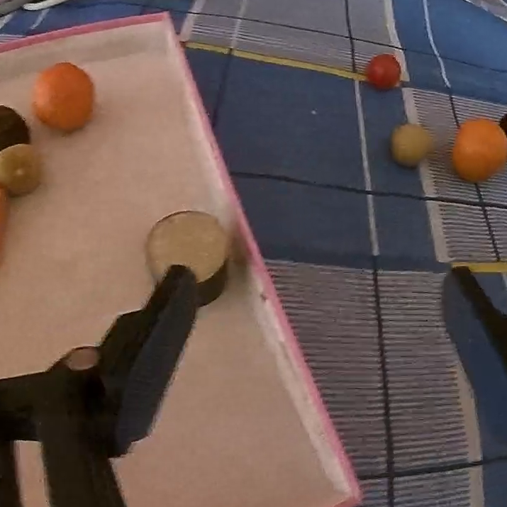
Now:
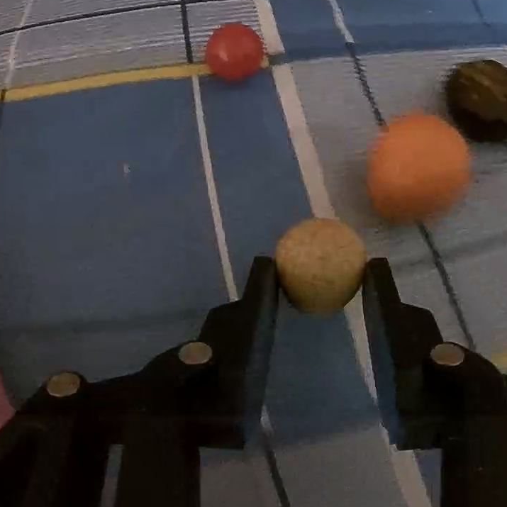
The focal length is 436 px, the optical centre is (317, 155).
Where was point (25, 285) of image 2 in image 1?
[239, 150]
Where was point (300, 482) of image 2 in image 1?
[388, 293]
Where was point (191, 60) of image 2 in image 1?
[355, 70]
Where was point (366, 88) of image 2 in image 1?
[455, 113]
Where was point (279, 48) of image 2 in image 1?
[407, 79]
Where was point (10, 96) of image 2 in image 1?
[236, 53]
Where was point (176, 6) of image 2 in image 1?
[346, 38]
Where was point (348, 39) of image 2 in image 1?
[448, 85]
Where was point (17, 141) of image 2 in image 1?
[241, 79]
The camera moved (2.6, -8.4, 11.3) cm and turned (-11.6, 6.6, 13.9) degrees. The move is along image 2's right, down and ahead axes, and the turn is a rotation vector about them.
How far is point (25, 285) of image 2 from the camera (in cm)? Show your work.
In image 1: (239, 150)
Lens distortion: too large to triangulate
Depth by eye ≈ 12.6 cm
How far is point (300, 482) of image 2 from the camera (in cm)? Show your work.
In image 1: (388, 293)
Lens distortion: too large to triangulate
Depth by eye ≈ 10.8 cm
